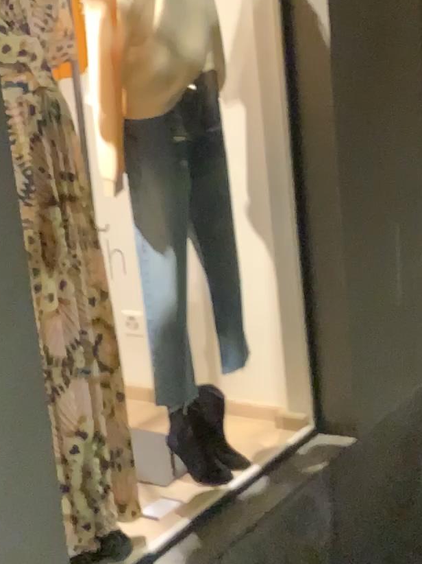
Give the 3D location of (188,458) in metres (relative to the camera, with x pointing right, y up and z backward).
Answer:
(-0.06, -0.49, -3.11)

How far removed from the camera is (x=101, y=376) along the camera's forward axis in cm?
268

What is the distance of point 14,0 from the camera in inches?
95.8

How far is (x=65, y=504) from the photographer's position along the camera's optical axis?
2.63m

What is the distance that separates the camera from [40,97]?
2523 millimetres

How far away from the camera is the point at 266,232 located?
3.35 metres

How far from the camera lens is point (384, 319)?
11.2 feet

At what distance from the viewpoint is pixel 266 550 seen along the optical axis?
2.95 meters

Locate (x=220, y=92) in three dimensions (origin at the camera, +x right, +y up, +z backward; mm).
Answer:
(27, 551, -3207)

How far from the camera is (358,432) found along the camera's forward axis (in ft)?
11.1

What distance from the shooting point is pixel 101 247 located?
276 centimetres

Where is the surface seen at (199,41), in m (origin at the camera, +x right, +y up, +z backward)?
(-0.03, 0.62, -2.82)
